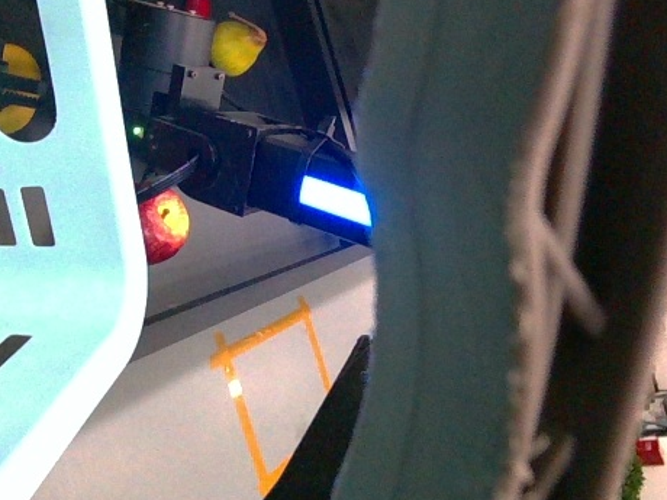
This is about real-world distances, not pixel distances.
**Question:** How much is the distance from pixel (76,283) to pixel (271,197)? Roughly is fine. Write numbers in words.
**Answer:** Sixteen centimetres

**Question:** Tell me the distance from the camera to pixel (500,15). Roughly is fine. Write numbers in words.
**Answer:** Seven centimetres

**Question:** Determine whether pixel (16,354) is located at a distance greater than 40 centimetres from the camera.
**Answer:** No

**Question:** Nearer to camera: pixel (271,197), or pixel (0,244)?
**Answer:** Pixel (0,244)

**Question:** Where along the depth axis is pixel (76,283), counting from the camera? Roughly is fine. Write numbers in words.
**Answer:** Twenty-three centimetres

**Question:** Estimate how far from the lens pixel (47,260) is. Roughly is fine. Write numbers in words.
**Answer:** Twenty-three centimetres

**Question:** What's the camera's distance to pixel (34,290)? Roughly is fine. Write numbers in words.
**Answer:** Twenty-three centimetres

